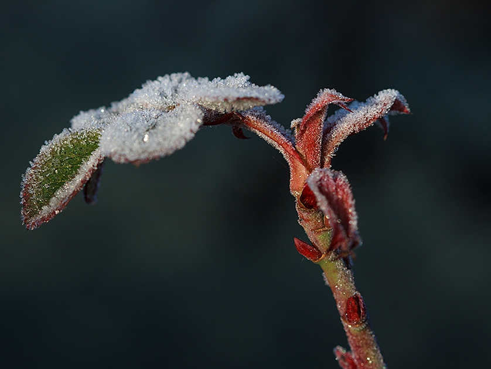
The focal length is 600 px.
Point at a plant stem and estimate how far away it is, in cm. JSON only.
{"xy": [352, 318], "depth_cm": 8.9}
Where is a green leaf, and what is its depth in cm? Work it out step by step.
Pixel: (59, 174)
Edge pixels: (23, 221), (94, 127)
Apparent size = √((94 - 23)² + (221 - 127)²) = 118 px
True size ≈ 1.6 cm
Distance from the camera = focal length × true size / apparent size = 600 × 1.6 / 118 = 8.1 cm
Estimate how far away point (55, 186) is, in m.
0.082
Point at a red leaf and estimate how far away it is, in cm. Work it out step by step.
Pixel: (336, 207)
Edge pixels: (323, 169), (350, 251)
Apparent size = √((350 - 323)² + (251 - 169)²) = 86 px
True size ≈ 1.1 cm
Distance from the camera = focal length × true size / apparent size = 600 × 1.1 / 86 = 7.7 cm
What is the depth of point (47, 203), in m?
0.082
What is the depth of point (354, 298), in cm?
8.9
